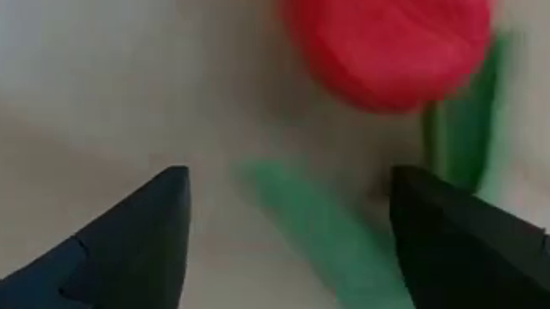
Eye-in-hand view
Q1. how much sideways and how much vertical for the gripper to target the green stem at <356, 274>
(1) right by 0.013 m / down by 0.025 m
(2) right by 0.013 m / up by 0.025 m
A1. (1) right by 0.013 m / down by 0.025 m

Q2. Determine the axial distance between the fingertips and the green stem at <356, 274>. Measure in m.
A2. 0.006 m

